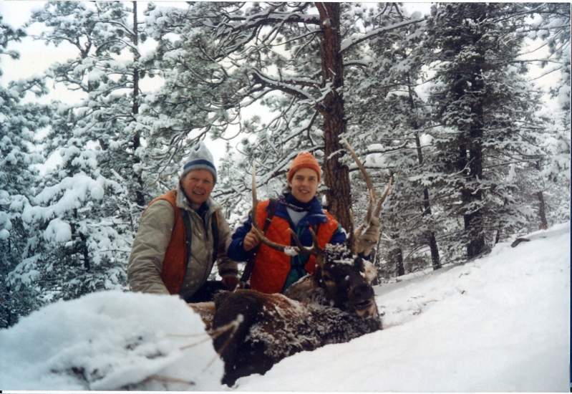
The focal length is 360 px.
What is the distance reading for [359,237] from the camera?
2.62 m

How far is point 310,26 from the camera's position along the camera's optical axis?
16.4ft

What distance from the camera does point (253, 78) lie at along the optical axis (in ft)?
14.4

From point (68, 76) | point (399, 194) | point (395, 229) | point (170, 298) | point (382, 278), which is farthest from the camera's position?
point (382, 278)

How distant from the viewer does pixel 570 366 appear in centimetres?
139

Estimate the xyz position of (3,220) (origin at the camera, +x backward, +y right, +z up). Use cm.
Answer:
(-227, -180, -15)

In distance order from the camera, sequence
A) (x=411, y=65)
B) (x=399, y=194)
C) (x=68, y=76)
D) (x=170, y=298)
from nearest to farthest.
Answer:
(x=170, y=298) < (x=68, y=76) < (x=411, y=65) < (x=399, y=194)

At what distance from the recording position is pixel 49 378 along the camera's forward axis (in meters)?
1.17

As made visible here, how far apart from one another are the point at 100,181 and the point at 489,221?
4.29m

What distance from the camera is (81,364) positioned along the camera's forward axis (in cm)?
119

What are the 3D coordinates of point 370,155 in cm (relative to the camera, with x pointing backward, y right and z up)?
(-502, 119, 59)

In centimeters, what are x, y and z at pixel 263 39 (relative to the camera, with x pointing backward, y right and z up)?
(-458, -29, 201)

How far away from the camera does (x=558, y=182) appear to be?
2025mm

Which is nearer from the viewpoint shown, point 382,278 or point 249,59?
point 249,59

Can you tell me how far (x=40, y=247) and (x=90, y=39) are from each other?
189 centimetres

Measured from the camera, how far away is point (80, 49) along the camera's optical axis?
10.5 feet

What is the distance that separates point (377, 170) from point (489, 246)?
5.68 feet

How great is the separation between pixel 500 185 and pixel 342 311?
9.27 ft

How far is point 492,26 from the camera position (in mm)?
3141

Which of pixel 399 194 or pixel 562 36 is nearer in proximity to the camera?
pixel 562 36

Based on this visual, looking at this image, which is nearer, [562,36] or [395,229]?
[562,36]

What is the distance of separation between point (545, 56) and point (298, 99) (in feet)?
9.52

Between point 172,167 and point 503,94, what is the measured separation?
146 inches
